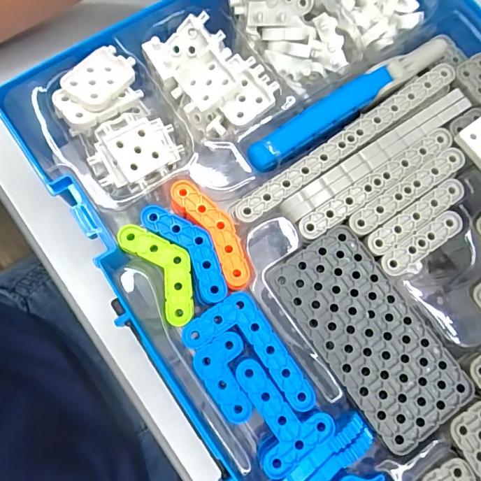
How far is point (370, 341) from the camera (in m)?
0.201
